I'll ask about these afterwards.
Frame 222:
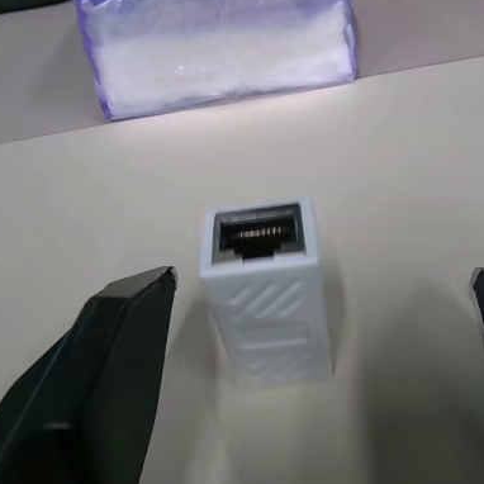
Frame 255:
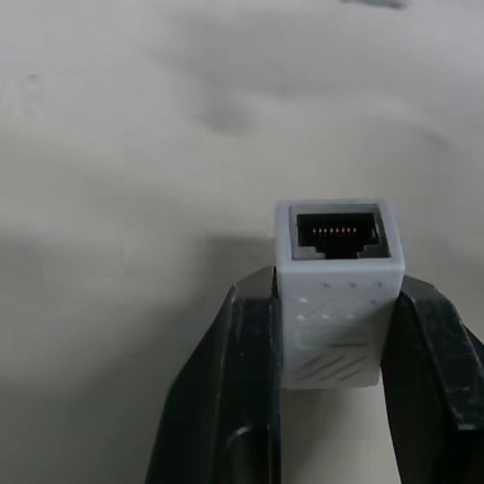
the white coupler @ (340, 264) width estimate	2.0 cm
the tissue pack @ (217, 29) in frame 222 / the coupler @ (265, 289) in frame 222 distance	10.3 cm
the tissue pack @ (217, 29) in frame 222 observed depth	15.2 cm
